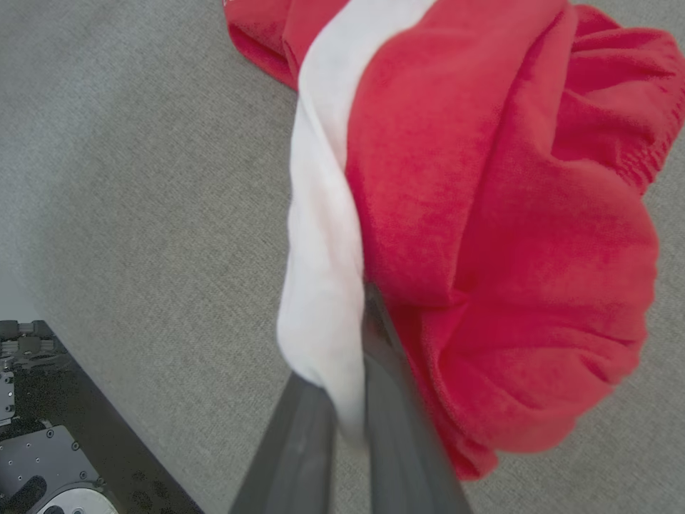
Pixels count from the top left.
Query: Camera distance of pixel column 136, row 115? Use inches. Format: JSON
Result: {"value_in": 7.2}
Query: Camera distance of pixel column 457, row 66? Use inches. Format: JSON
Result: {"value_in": 3.5}
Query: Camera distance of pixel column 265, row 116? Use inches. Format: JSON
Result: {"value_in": 6.7}
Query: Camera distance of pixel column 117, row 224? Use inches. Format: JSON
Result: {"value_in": 6.9}
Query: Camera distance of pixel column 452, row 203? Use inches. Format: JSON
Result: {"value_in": 3.4}
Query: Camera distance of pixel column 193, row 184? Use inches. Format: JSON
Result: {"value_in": 6.7}
